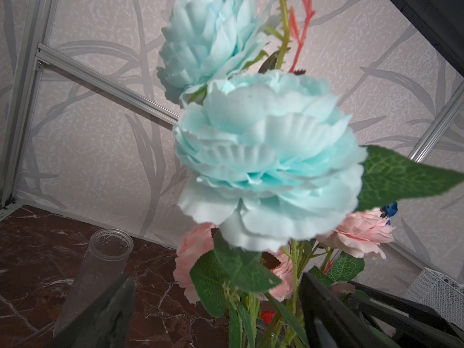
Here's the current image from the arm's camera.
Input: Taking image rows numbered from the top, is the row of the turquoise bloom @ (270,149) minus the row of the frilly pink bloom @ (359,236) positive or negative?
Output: negative
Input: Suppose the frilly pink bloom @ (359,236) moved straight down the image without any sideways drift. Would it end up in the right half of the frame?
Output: yes
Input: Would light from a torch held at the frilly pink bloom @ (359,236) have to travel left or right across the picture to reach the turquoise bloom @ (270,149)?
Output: left
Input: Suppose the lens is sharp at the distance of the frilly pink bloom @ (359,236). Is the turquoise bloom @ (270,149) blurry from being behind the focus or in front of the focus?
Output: in front of the focus
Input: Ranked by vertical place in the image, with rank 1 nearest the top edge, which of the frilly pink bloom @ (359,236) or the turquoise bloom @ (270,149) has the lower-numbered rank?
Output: the turquoise bloom
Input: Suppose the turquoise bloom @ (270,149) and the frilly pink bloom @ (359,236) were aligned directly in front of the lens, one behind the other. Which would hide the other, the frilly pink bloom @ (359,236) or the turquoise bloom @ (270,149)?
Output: the turquoise bloom
